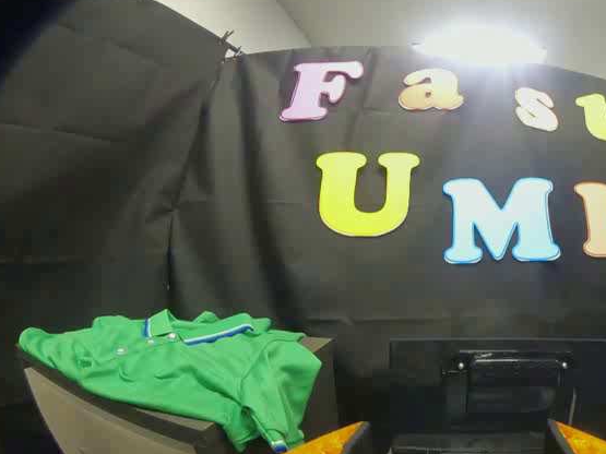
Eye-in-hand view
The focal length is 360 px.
### Do you think the lid near column 507, row 384 or the spot at pixel column 561, row 157 is closer to the camera?
The lid near column 507, row 384

### Who's farther from the camera here, the spot at pixel column 308, row 37 or the spot at pixel column 369, row 418?
The spot at pixel column 308, row 37

### Which is the more faraway one, the spot at pixel column 341, row 94 or the spot at pixel column 216, row 295?
The spot at pixel column 341, row 94

### Estimate how far from the lens the spot at pixel column 262, row 351 is.
36.4 cm

### Need depth of the spot at pixel column 605, row 413 from the camera.
30.6 cm

### Distance of the lid near column 507, row 384 relative to the spot at pixel column 262, row 351?
33.3 cm

